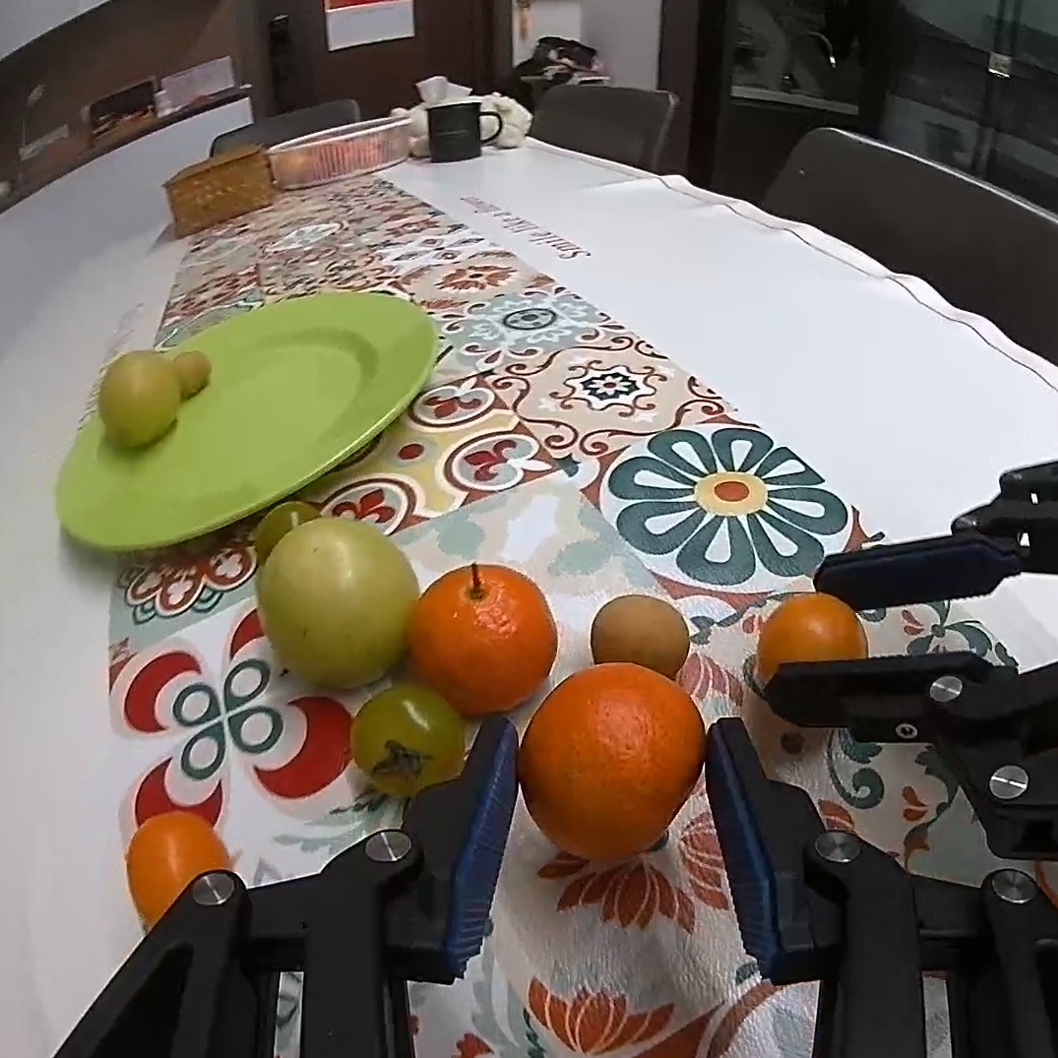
Camera distance of the large orange seen at (611, 778) (inches)? No need to be exact. Reply in plain English.
Answer: 4 in.
Does the large orange seen at (611, 778) surpass 2.8 in in width? Write 1 for yes and 0 for no.
Answer: 0
